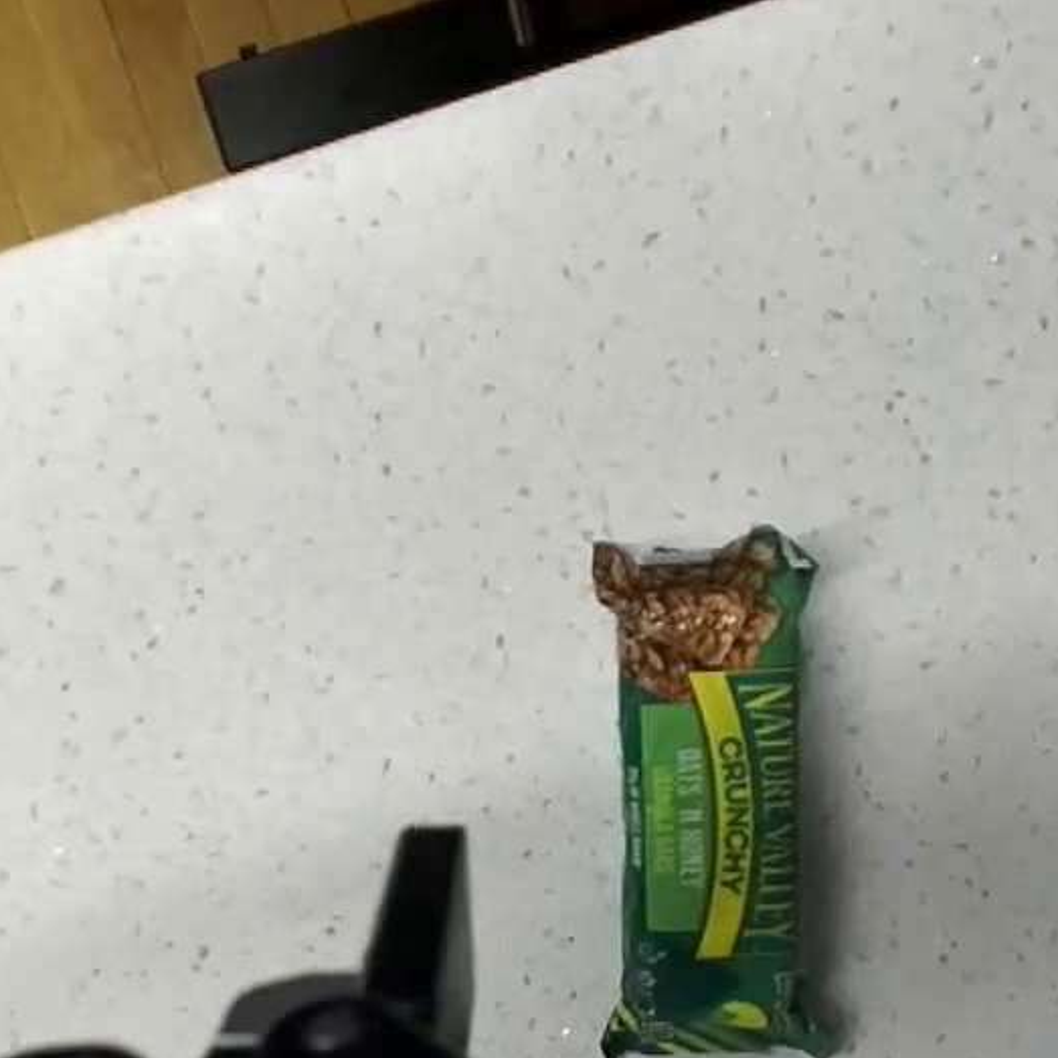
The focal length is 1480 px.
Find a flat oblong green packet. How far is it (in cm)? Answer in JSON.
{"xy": [711, 808], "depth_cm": 32.7}
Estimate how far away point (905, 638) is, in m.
0.345
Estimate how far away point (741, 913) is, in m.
0.332
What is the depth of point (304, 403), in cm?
33.3
